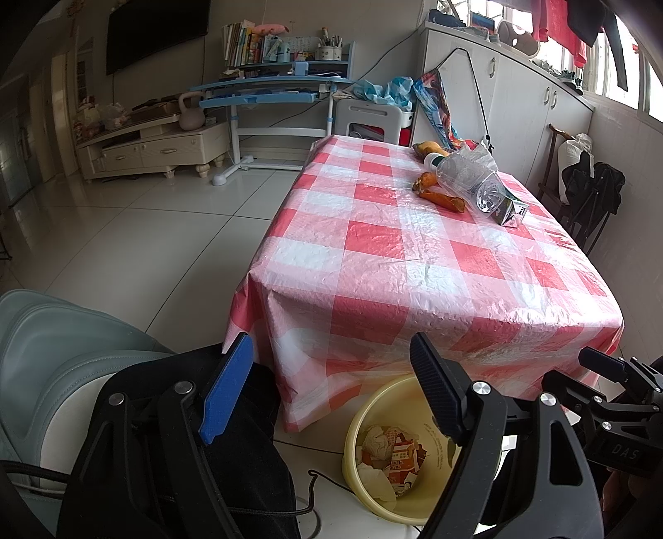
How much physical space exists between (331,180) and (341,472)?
53.2cm

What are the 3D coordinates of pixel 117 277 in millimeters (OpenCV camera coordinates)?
(-813, 29, 726)

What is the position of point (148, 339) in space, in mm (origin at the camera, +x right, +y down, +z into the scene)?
(-375, 144, 415)

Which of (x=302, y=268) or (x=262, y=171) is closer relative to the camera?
(x=302, y=268)

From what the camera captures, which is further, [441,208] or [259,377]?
[441,208]

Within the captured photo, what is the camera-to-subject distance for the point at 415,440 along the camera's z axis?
41.0 centimetres

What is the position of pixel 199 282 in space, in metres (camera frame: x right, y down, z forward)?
(-0.423, 0.040, 0.749)

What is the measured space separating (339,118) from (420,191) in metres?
1.071

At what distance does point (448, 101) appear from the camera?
3.234 ft

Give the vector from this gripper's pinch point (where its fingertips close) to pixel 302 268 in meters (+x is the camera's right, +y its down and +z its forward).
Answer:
(-0.022, -0.036, 0.069)

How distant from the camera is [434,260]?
225mm

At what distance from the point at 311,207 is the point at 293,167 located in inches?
50.96

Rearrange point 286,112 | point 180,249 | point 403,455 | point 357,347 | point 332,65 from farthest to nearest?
point 286,112 → point 332,65 → point 180,249 → point 403,455 → point 357,347

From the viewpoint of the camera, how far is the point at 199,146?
120.6 centimetres

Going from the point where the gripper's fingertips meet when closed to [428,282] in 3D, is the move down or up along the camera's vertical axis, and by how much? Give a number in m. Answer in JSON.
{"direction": "up", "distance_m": 0.025}

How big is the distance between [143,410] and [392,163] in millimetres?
477

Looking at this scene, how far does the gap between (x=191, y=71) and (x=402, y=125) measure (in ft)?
4.901

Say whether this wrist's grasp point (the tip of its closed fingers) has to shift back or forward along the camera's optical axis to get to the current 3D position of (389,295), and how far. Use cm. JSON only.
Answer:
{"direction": "forward", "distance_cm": 5.5}

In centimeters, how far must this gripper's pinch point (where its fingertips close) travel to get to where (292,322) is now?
8.6

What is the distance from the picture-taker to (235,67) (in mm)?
1045

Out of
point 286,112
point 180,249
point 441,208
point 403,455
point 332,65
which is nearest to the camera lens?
point 441,208

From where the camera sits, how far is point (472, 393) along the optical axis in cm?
6.7

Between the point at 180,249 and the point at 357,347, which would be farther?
the point at 180,249

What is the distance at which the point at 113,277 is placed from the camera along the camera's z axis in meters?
0.721

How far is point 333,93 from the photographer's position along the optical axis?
1.082 meters

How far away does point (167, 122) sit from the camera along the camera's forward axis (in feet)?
3.686

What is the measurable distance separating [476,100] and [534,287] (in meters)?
1.269
